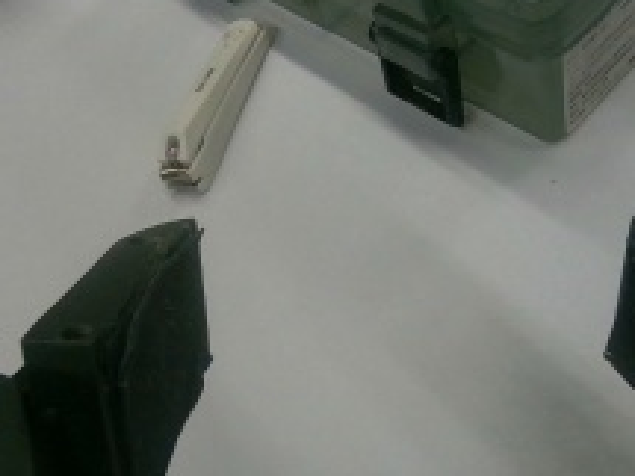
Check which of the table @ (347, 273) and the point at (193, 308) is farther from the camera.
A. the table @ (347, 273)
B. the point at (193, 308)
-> A.
